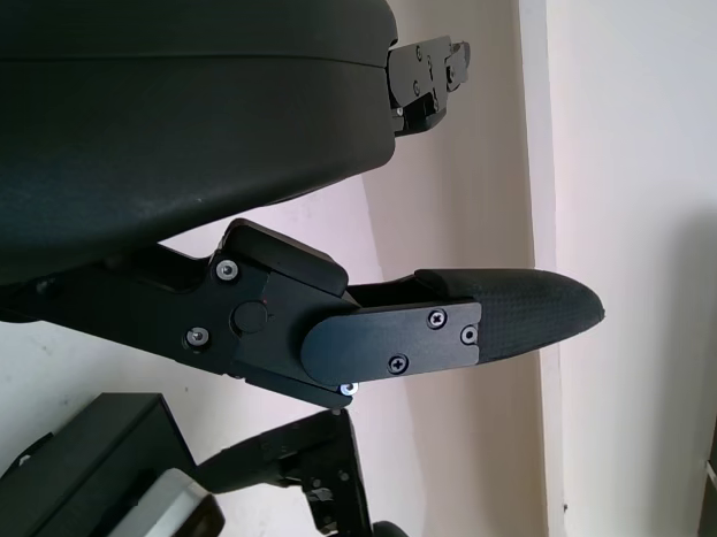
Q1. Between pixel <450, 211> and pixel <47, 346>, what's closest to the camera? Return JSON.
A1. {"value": "pixel <47, 346>"}

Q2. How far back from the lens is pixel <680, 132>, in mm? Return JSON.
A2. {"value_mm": 571}

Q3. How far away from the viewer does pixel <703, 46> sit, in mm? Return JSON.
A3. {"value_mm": 527}

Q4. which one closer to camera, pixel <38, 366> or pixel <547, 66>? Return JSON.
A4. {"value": "pixel <38, 366>"}

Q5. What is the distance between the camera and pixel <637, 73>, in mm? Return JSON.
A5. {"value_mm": 550}

